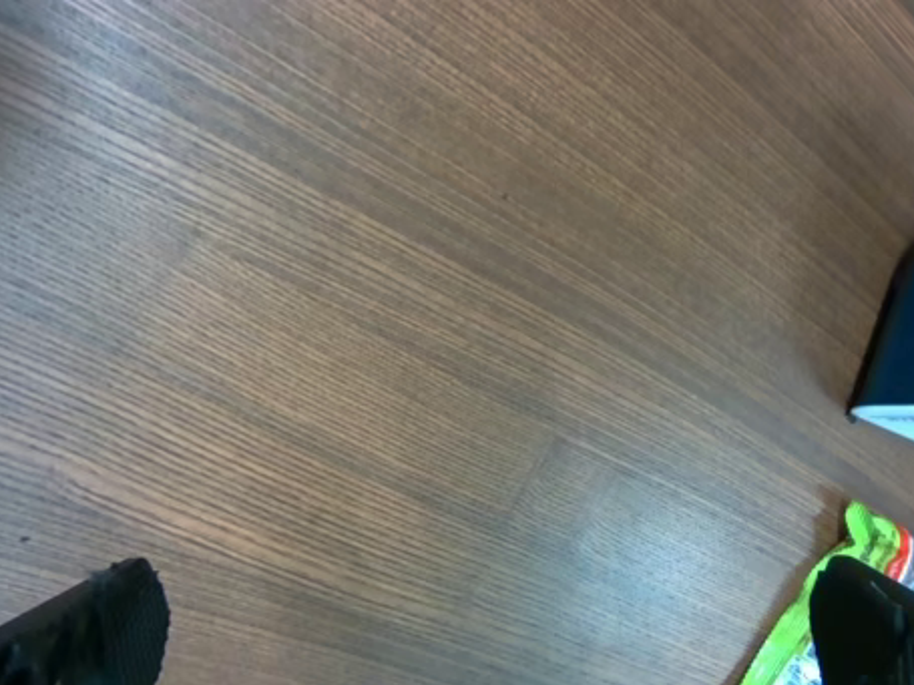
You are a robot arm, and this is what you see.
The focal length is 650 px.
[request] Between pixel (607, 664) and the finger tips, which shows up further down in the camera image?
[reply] Pixel (607, 664) is further down in the camera image.
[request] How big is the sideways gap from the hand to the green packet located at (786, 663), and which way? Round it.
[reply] For the green packet located at (786, 663): 6 in to the right.
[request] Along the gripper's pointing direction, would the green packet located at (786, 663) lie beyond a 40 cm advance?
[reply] No
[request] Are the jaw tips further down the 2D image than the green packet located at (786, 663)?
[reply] No.
